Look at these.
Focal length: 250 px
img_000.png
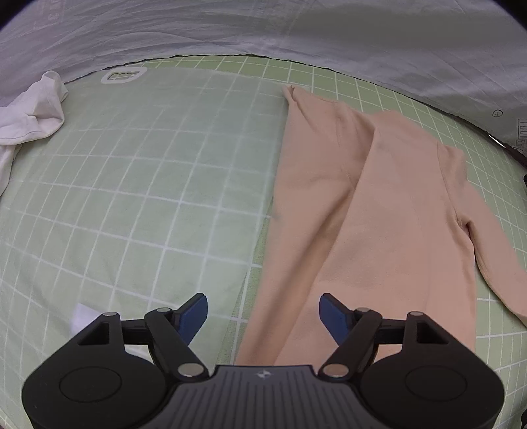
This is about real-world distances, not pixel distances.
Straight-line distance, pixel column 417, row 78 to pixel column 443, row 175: 8.4 inches.
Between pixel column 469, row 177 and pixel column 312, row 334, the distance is 14.3 inches.
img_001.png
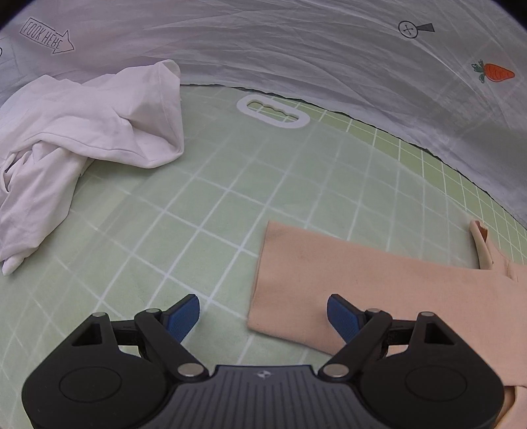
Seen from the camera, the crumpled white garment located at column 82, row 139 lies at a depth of 7.5 inches.
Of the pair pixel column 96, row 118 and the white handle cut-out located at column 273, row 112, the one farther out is the white handle cut-out located at column 273, row 112.
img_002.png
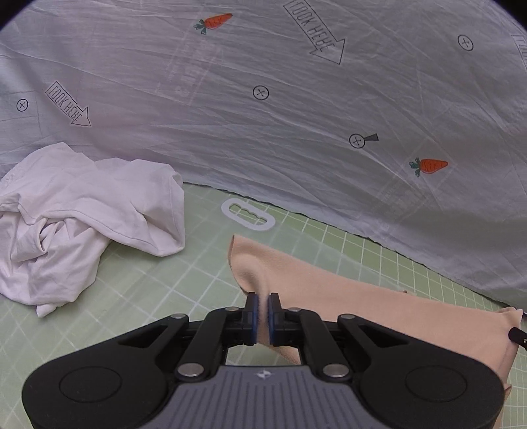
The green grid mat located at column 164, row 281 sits 12.0 inches from the camera.
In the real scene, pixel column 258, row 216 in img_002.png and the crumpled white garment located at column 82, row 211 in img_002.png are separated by 11.5 inches, point to point.
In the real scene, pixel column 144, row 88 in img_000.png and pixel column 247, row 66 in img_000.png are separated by 6.6 inches, point to point.
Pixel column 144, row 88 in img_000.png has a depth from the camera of 11.6 inches.
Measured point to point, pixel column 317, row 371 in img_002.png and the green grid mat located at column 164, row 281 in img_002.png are 11.2 inches apart.
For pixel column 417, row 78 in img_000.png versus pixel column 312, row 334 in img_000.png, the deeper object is pixel column 417, row 78 in img_000.png.
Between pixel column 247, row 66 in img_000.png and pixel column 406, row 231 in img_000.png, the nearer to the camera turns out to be pixel column 406, row 231 in img_000.png.
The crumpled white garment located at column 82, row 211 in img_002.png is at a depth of 11.0 inches.
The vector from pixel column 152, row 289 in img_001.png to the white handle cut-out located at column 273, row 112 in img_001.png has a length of 10.0 inches.
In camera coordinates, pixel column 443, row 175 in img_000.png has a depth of 10.6 inches.
